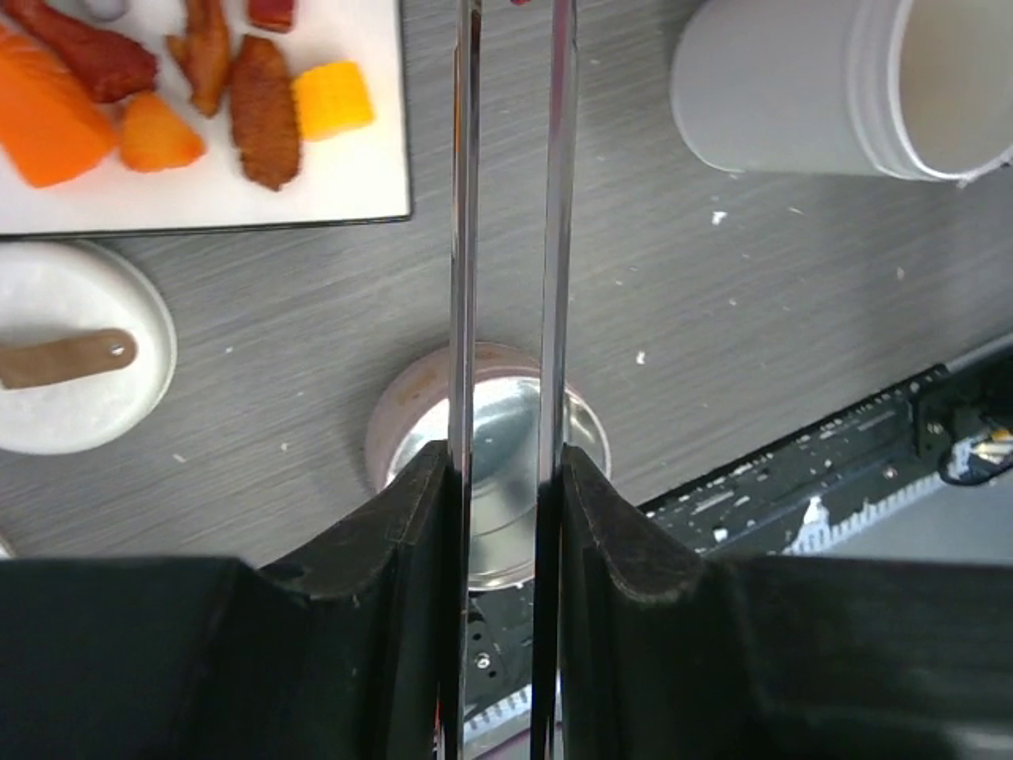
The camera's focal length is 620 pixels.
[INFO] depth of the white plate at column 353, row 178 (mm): 312
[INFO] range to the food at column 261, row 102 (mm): 283
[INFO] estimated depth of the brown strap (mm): 290
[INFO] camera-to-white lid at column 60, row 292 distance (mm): 281
